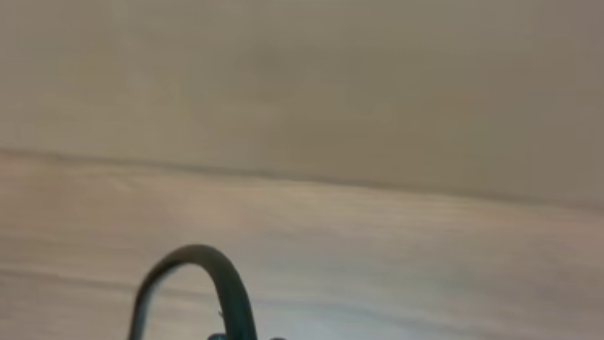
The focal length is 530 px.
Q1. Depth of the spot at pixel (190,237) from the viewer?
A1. Maybe 60.6 centimeters.

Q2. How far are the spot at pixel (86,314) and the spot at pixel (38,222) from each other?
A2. 14.5 centimeters

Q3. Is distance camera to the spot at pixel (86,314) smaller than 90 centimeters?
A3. Yes.

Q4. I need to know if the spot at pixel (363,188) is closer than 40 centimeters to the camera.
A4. No.

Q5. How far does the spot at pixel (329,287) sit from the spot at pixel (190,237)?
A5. I'd say 17.0 centimeters.

